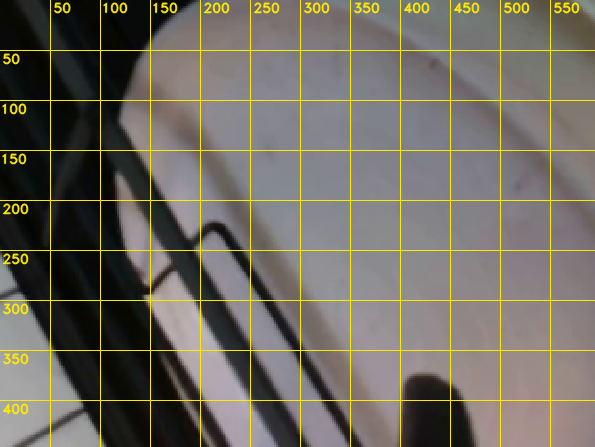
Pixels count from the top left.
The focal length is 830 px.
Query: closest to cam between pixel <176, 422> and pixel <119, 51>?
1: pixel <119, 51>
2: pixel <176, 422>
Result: 2
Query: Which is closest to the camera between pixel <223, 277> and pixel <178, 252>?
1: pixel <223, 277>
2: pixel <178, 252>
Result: 2
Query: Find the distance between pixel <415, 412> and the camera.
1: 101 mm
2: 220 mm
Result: 1
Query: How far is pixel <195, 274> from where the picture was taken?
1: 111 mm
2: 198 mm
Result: 2
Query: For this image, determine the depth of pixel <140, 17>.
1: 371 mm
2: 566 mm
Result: 1
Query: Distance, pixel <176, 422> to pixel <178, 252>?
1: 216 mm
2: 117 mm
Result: 2
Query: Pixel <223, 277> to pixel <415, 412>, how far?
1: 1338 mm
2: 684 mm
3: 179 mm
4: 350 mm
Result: 3
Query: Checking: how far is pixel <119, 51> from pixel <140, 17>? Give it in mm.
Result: 22 mm
